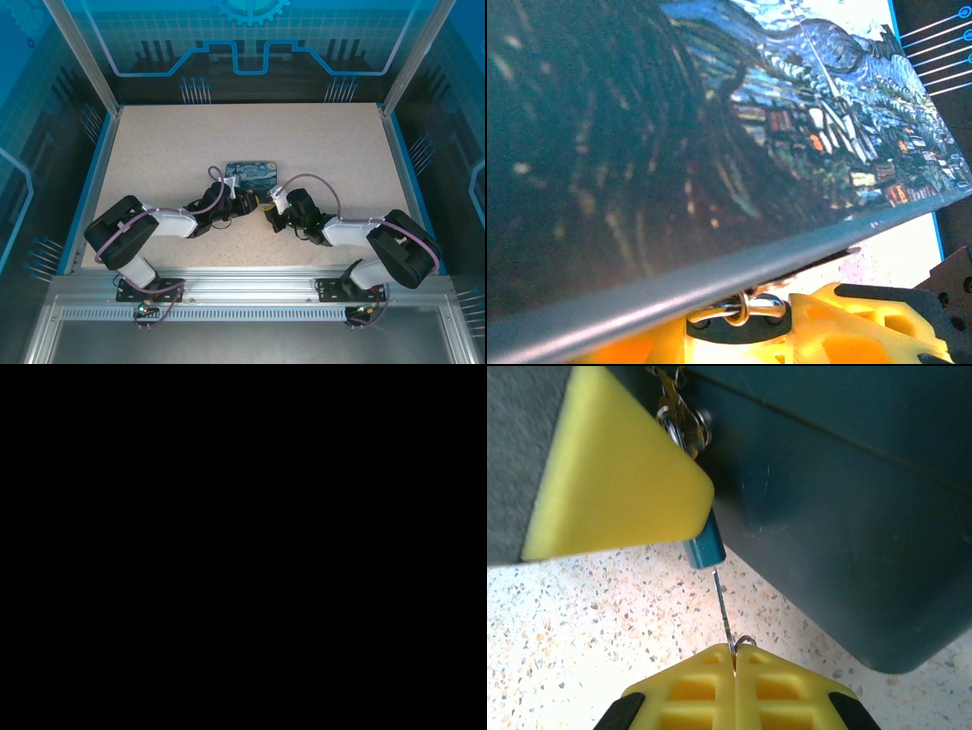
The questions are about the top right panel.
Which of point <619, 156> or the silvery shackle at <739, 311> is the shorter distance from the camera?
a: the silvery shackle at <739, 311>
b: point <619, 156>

b

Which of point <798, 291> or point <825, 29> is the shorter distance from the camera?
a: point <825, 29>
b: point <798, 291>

a

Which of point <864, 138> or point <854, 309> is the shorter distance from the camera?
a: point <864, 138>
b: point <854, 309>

a

